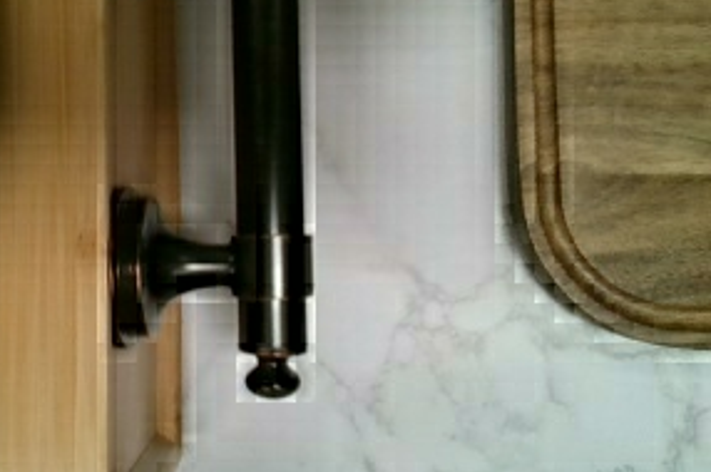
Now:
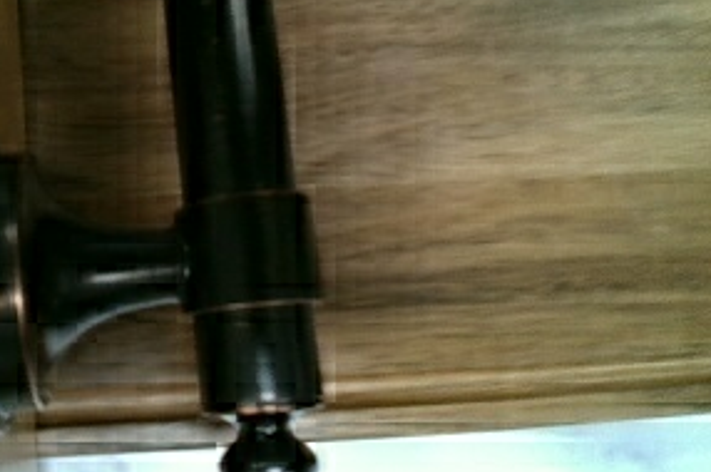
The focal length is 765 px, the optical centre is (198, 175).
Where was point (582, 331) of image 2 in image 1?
out of view
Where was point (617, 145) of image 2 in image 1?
out of view
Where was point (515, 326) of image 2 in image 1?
out of view
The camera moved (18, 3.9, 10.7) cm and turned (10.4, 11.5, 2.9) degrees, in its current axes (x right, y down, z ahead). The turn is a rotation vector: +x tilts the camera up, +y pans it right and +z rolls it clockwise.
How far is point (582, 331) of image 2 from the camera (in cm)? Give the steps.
Same point in image 1: out of view, so can't triangulate
Depth ≈ 20.7 cm
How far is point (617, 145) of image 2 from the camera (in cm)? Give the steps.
Same point in image 1: out of view, so can't triangulate
Depth ≈ 21.7 cm
